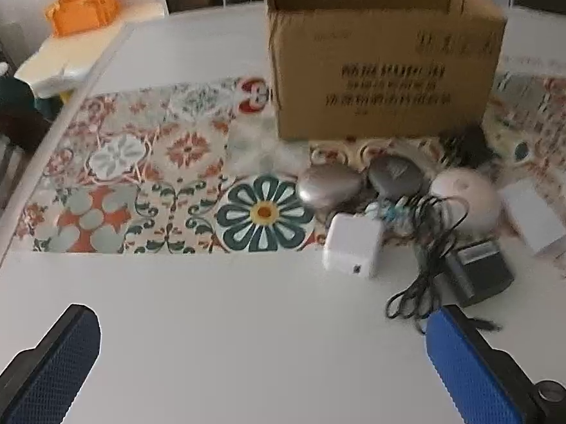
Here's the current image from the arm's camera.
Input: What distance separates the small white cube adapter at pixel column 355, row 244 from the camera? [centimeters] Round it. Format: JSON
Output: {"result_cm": 30}
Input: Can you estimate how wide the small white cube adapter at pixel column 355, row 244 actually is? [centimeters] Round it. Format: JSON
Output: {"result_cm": 4}
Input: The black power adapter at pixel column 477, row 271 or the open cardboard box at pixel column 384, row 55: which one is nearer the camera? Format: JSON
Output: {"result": "black power adapter"}
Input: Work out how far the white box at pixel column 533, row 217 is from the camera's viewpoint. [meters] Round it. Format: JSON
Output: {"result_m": 0.31}
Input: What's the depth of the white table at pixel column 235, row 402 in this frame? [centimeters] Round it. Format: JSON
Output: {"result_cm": 26}
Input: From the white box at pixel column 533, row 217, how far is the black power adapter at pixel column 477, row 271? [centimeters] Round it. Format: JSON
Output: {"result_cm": 10}
